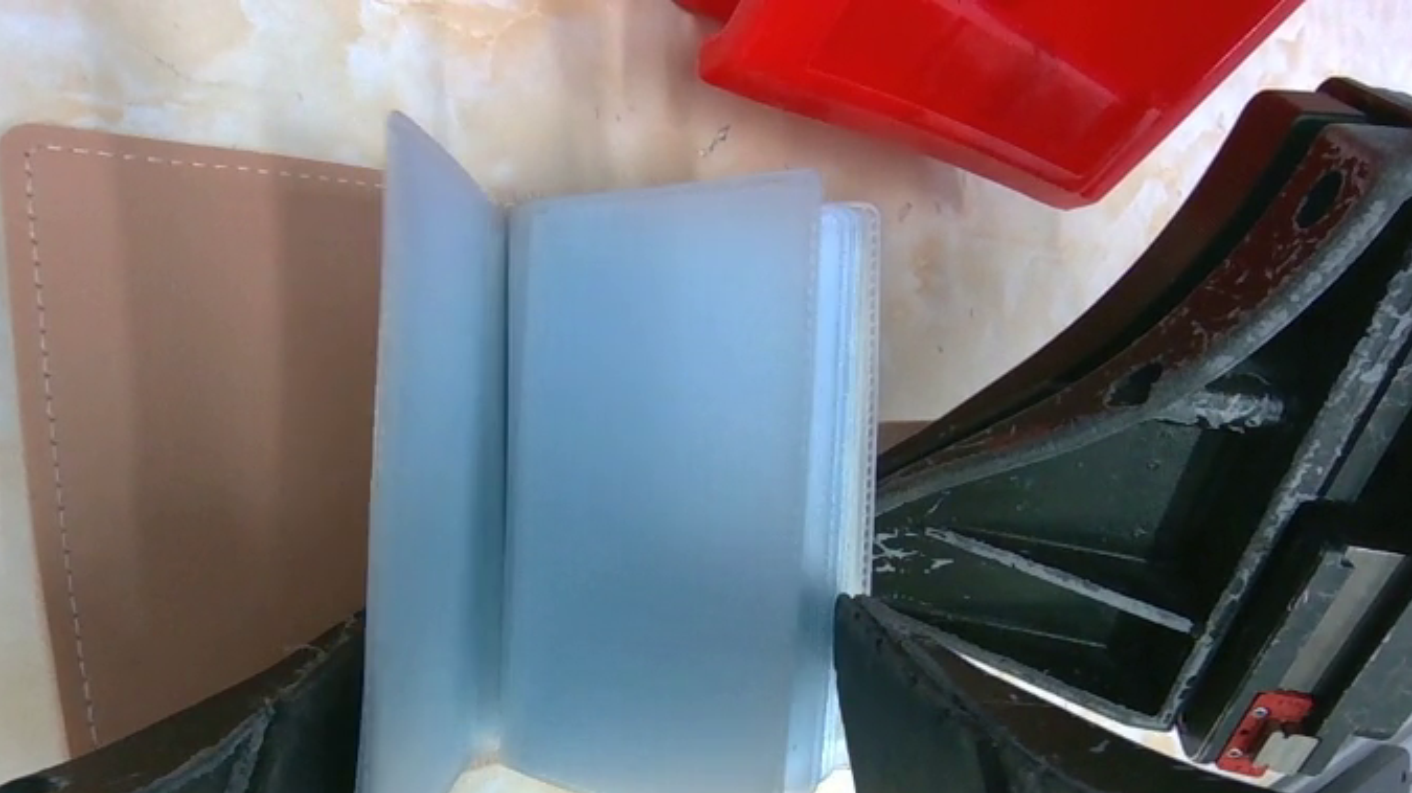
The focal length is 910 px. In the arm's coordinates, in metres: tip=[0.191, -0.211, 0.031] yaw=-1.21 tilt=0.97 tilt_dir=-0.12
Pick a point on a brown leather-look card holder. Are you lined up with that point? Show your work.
Brown leather-look card holder: at (195, 252)
Spot straight below the gripper: (619, 619)
Error right in the image ≈ -0.060 m
Error up in the image ≈ 0.057 m
Image right, in the arm's axes = (cos(yaw), sin(yaw)) = (cos(-1.21), sin(-1.21)) = (0.353, -0.936)
Image up, in the arm's axes = (-sin(yaw), cos(yaw)) = (0.936, 0.353)
Move = error right × image right + error up × image up = -0.060 × (0.353, -0.936) + 0.057 × (0.936, 0.353) = (0.032, 0.076) m
Target = tip + move = (0.191, -0.211) + (0.032, 0.076) = (0.223, -0.135) m
Length of the move = √(0.032² + 0.076²) = 0.082 m
Lined up (within 0.02 m)? 0.082 ≥ 0.02, so no
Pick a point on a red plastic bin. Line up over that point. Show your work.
Red plastic bin: at (1032, 88)
Spot straight below the gripper: (619, 619)
Error right in the image ≈ 0.091 m
Error up in the image ≈ 0.102 m
Image right, in the arm's axes = (cos(yaw), sin(yaw)) = (cos(-1.21), sin(-1.21)) = (0.353, -0.936)
Image up, in the arm's axes = (-sin(yaw), cos(yaw)) = (0.936, 0.353)
Move = error right × image right + error up × image up = 0.091 × (0.353, -0.936) + 0.102 × (0.936, 0.353) = (0.128, -0.049) m
Target = tip + move = (0.191, -0.211) + (0.128, -0.049) = (0.319, -0.260) m
Length of the move = √(0.128² + (-0.049)²) = 0.137 m
Lined up before moving (within 0.02 m)? 0.137 ≥ 0.02, so no
